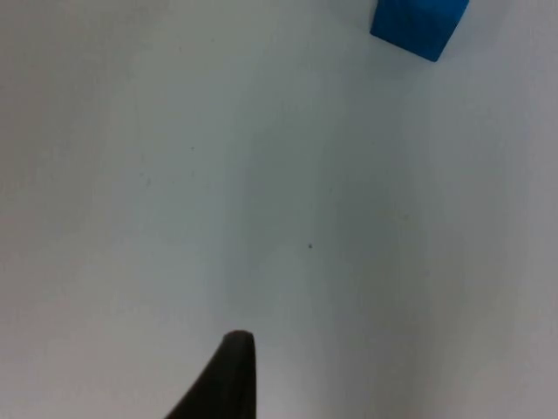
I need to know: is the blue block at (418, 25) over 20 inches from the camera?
No
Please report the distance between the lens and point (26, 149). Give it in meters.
0.349
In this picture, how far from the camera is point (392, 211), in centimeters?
33.4
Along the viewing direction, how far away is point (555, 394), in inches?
12.2
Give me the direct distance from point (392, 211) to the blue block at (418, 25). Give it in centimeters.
11.3
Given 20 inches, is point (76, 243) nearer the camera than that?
Yes
